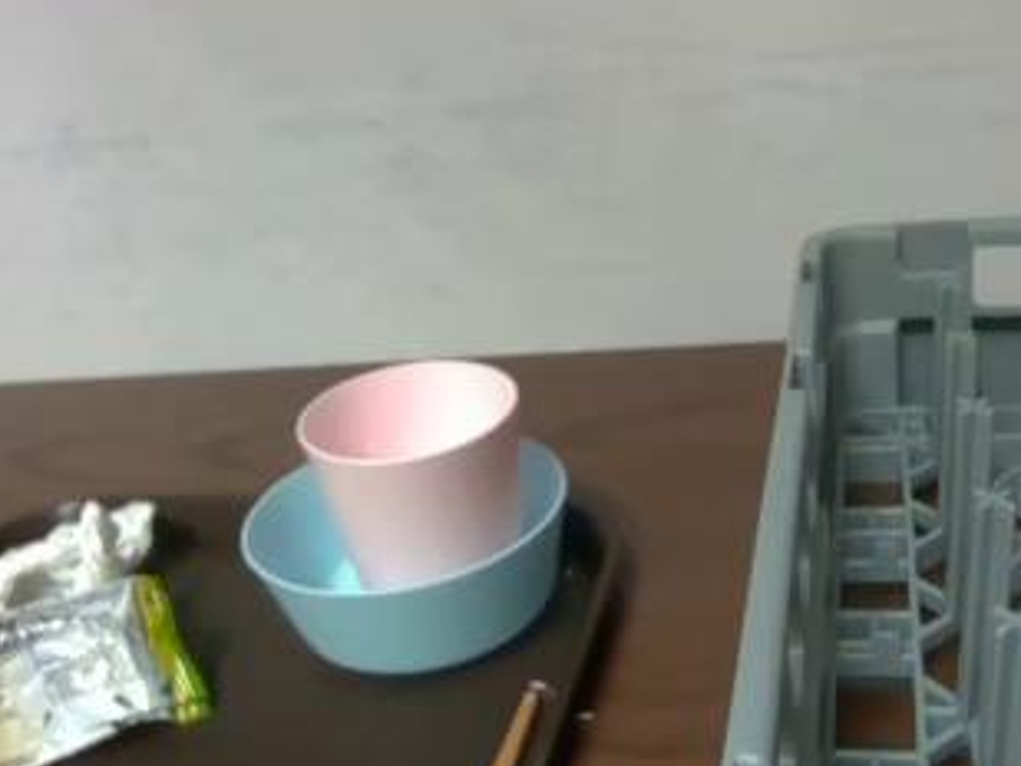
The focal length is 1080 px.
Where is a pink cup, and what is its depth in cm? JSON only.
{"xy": [424, 460], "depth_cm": 33.9}
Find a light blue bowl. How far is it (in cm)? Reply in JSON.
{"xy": [408, 628], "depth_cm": 36.0}
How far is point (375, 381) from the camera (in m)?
0.385
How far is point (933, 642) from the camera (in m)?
0.352
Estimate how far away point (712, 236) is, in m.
0.587
